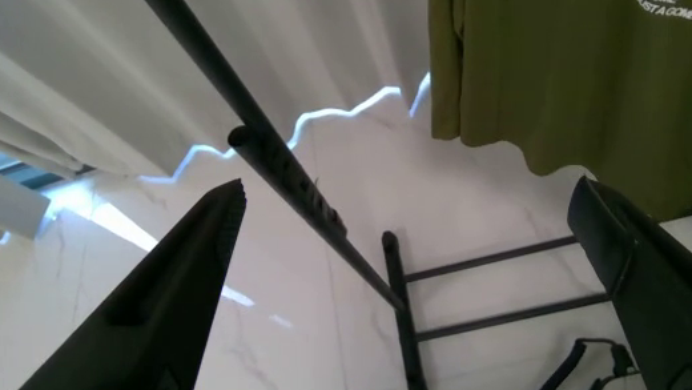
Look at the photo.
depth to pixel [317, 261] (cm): 116.9
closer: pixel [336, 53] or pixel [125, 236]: pixel [336, 53]
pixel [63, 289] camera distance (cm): 137.0
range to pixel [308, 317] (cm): 110.2
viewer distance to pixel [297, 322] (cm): 110.3
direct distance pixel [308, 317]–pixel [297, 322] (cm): 3.0
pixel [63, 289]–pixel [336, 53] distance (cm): 109.8
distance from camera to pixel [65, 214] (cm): 151.7
